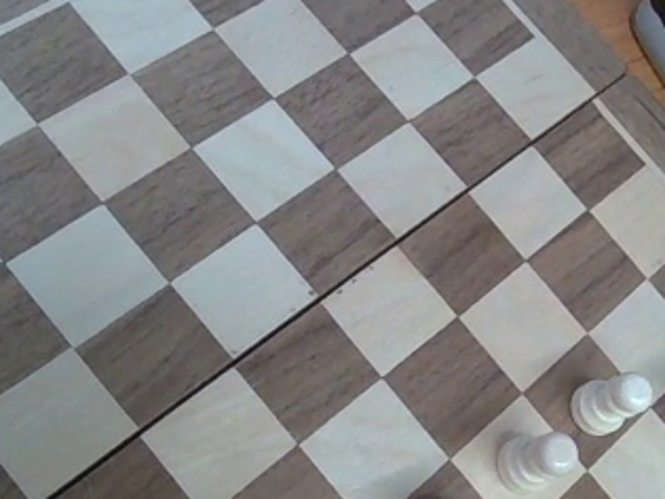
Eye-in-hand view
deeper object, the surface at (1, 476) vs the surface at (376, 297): The surface at (376, 297).
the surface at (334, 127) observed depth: 10.3 inches.
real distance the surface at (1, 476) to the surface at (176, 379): 1.9 inches.
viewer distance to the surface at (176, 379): 8.7 inches.
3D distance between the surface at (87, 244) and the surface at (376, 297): 3.2 inches.
